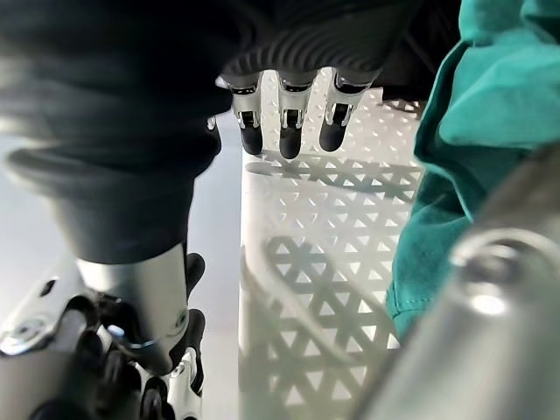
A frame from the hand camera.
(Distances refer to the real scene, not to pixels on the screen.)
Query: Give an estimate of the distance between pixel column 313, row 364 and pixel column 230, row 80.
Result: Looks like 14.6 cm.
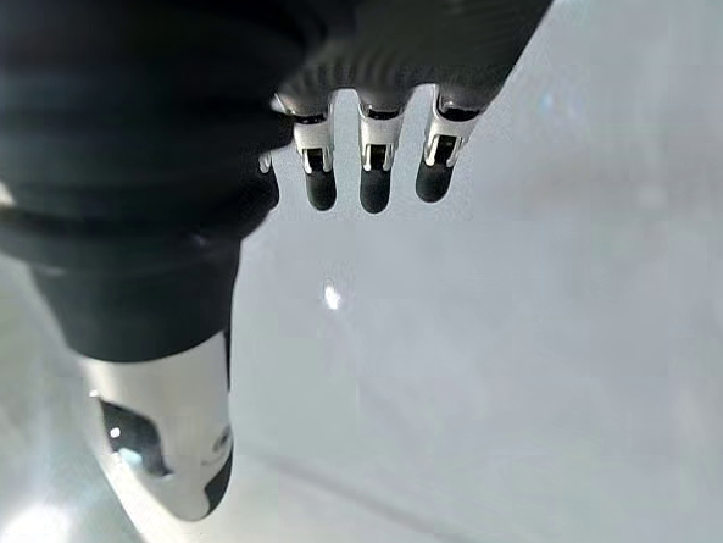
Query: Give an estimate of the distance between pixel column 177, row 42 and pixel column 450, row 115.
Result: Looks like 11.9 cm.
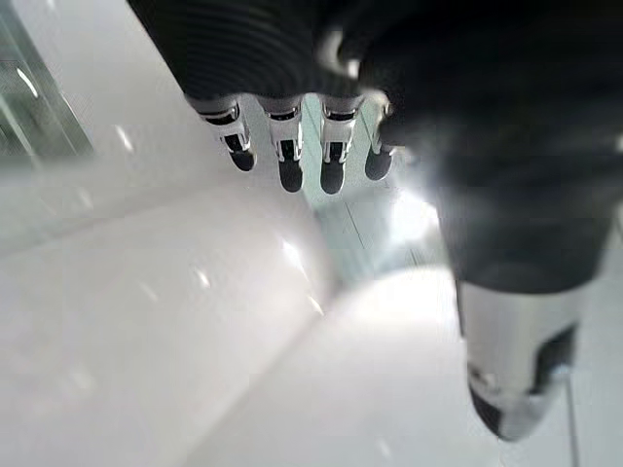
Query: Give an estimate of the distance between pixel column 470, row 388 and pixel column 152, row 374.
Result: Looks like 122.6 cm.
